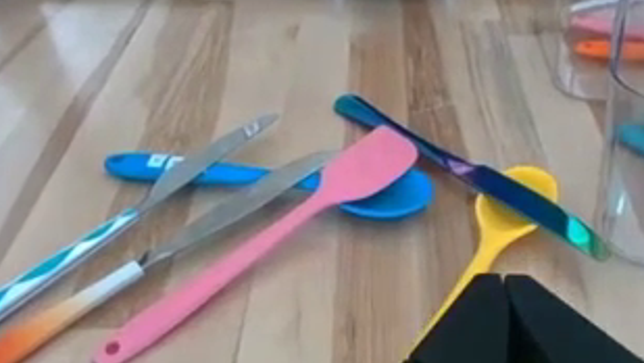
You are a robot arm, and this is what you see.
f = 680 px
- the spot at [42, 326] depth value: 35 centimetres.
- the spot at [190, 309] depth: 35 centimetres.
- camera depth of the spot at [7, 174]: 45 centimetres.
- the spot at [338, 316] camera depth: 34 centimetres.
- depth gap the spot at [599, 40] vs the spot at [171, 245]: 13 centimetres.
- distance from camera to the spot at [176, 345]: 34 centimetres.
